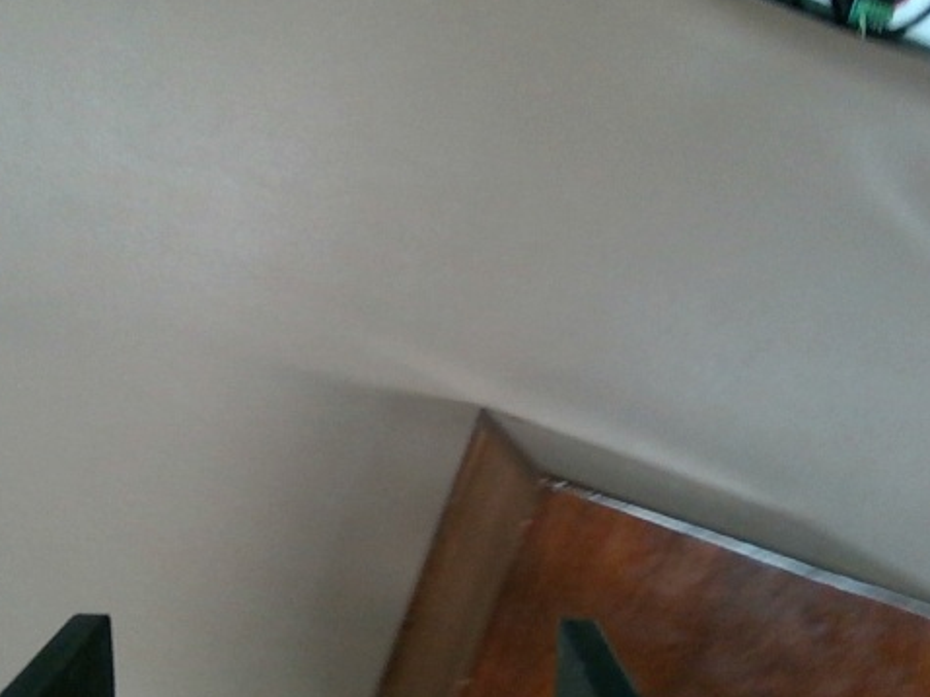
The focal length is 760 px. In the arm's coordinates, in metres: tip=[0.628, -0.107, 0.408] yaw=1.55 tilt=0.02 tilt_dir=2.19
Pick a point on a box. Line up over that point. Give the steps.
Box: pixel (726, 676)
Where the gripper would land: (360, 413)
Gap right in the picture ≈ 0.185 m
Gap up in the picture ≈ -0.111 m
Picture right, in the arm's axes = (cos(yaw), sin(yaw)) = (cos(1.55), sin(1.55)) = (0.021, 1.000)
Picture up, in the arm's axes = (-sin(yaw), cos(yaw)) = (-1.000, 0.021)
Move = gap right * picture right + gap up * picture up = 0.185 * (0.021, 1.000) + (-0.111) * (-1.000, 0.021) = (0.115, 0.183) m
New position = tip + move = (0.628, -0.107) + (0.115, 0.183) = (0.743, 0.076) m
Distance to move = sqrt(0.115^2 + 0.183^2) = 0.216 m
Lined up to begin with (within 0.02 m)? 0.216 >= 0.02, so no
